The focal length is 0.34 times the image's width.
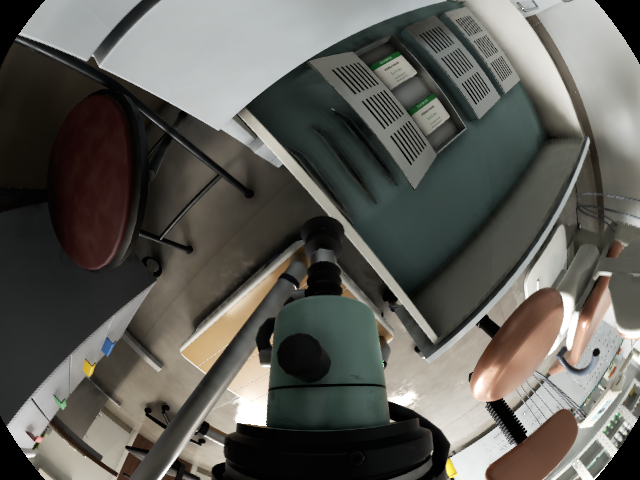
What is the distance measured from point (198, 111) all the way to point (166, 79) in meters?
0.048

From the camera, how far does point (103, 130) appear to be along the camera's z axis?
20.2cm

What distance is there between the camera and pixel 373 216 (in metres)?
0.324

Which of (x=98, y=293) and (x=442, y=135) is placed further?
(x=98, y=293)

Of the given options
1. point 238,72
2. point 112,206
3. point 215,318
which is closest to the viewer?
point 238,72

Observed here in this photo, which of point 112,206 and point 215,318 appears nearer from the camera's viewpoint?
point 112,206

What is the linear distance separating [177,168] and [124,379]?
1603 millimetres

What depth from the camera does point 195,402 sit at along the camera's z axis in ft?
0.944

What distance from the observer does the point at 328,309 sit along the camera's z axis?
0.067 meters

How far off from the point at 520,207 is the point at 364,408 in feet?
1.463

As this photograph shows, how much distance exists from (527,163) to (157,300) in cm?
136.0

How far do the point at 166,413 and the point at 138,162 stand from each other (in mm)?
1877

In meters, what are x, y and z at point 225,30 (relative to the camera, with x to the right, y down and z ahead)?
(-0.046, -0.102, 0.065)

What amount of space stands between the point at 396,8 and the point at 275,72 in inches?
5.78

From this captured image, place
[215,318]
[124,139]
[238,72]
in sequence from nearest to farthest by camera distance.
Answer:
1. [238,72]
2. [124,139]
3. [215,318]

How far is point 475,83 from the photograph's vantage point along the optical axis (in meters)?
0.248

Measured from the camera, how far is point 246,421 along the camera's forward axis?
1.025 metres

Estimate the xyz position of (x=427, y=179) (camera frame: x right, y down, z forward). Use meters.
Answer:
(0.172, -0.097, 0.315)

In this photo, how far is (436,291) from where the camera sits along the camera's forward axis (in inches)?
12.84

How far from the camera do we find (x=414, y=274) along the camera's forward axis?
0.355m

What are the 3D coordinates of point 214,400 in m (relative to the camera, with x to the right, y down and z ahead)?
(-0.203, 0.309, 0.310)

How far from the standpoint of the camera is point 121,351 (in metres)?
0.849

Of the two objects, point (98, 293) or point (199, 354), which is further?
point (199, 354)
